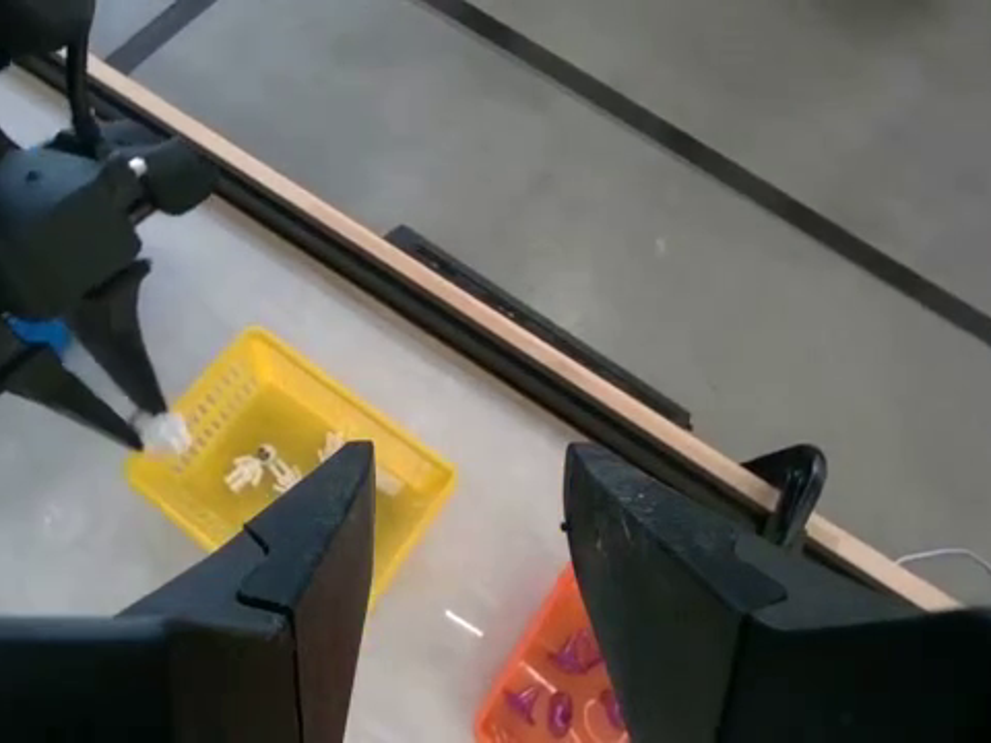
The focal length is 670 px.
Input: Which side of the jaws is the orange basket at [556, 677] on in the picture, left or right?
a: right
b: left
Output: a: right
Input: Please state how far the yellow basket at [263, 401] has to travel left/right, up/down and forward/back, in directions relative to the camera, to get to the orange basket at [556, 677].
a: left: 0.182 m, up: 0.161 m, back: 0.041 m
b: right: 0.182 m, up: 0.161 m, back: 0.041 m
c: right: 0.182 m, down: 0.161 m, back: 0.041 m
d: left: 0.182 m, down: 0.161 m, back: 0.041 m
Output: c: right: 0.182 m, down: 0.161 m, back: 0.041 m
